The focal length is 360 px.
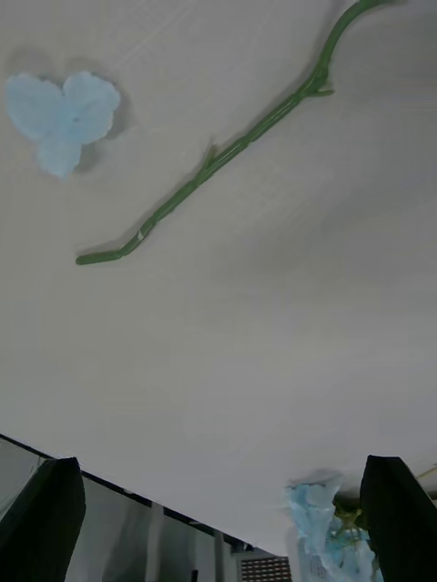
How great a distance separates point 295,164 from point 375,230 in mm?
69

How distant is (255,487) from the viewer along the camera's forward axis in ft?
1.826

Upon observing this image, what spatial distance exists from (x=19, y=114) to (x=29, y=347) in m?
0.192

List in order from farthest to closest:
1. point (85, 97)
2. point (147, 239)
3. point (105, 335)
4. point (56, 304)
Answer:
point (105, 335) > point (56, 304) > point (147, 239) > point (85, 97)

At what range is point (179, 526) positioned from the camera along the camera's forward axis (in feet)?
6.207

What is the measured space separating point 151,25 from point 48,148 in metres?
0.073

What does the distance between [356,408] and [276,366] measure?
0.126 m

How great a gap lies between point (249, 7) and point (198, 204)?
0.090 meters

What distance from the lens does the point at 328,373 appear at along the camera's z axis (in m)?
0.325

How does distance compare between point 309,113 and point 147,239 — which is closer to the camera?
point 309,113

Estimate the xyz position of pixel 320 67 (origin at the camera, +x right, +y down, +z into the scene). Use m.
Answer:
(0.046, -0.097, 0.152)

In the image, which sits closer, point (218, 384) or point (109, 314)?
point (109, 314)

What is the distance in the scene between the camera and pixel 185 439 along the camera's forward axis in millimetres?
424

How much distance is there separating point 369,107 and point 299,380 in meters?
0.237

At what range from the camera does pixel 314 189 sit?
7.62 inches

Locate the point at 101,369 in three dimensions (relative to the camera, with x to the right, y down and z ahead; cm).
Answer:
(-9.9, 6.8, 31.4)

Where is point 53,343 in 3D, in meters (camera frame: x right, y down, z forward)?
(-0.129, 0.041, 0.286)

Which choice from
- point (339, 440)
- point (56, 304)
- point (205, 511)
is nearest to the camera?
point (56, 304)

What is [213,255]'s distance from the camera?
225mm

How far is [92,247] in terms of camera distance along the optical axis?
0.718 feet

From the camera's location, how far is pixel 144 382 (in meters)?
0.330

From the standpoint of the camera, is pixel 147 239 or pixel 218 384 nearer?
pixel 147 239

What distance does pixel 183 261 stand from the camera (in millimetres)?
228
